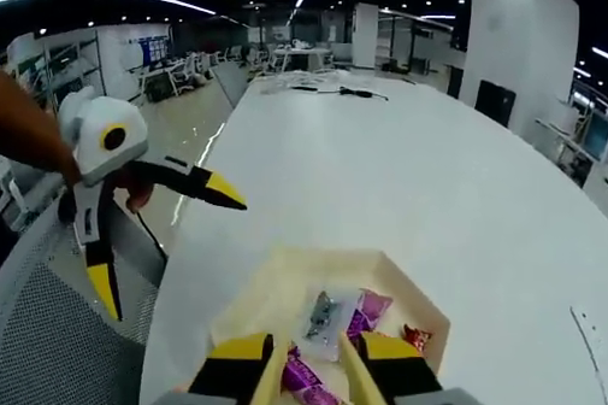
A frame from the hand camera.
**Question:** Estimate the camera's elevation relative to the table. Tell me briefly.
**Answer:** It's 23.9 cm up.

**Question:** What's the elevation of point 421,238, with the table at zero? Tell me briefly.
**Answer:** It's 0.0 cm up.

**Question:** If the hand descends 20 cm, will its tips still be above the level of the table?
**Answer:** Nope

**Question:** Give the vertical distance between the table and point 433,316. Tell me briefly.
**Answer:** It's 2.7 cm up.

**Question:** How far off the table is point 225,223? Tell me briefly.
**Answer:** Its height is 0.0 cm.

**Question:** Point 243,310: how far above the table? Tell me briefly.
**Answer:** Its height is 2.3 cm.

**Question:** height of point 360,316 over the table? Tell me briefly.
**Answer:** Its height is 2.6 cm.

